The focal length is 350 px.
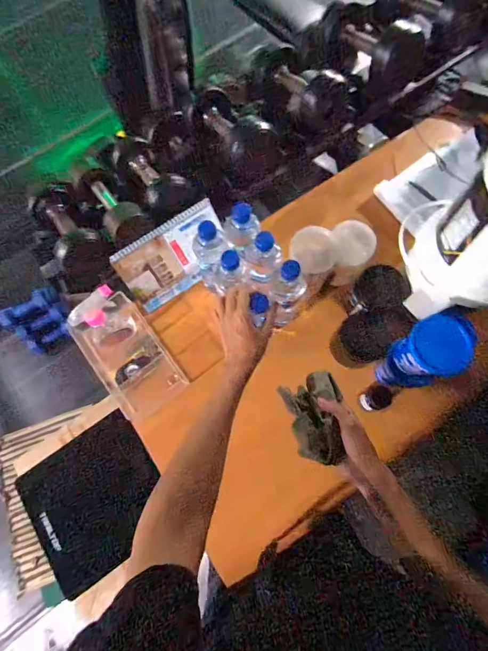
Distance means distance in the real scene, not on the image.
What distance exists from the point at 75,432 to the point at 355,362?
64.0 cm

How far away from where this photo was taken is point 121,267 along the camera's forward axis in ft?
2.40

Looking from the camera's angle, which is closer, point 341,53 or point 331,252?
point 331,252

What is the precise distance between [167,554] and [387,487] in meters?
0.30

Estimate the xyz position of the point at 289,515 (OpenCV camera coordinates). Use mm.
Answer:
(89, 374, 682)

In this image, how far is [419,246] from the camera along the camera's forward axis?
0.61 m

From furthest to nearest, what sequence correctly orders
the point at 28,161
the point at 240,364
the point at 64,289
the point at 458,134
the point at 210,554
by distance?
the point at 28,161 → the point at 458,134 → the point at 64,289 → the point at 210,554 → the point at 240,364

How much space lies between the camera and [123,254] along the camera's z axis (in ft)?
2.37

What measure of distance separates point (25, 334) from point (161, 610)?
155.7cm

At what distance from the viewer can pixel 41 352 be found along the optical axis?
5.306ft

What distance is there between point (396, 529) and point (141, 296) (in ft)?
2.06

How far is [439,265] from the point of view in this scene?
58.3cm

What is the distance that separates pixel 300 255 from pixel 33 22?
6.895 feet

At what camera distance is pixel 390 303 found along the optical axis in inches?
26.74

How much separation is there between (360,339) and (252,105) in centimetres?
69.1

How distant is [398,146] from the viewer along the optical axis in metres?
0.90

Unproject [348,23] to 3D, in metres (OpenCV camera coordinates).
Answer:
(0.281, -0.813, 0.933)

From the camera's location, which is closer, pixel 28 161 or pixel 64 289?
pixel 64 289

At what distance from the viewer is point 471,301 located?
0.58 metres

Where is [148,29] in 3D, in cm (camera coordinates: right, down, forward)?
(-26.4, -82.4, 96.5)

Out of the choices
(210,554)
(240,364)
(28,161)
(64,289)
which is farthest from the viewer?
(28,161)

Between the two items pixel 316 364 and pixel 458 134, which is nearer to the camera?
pixel 316 364

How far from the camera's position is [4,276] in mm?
1531
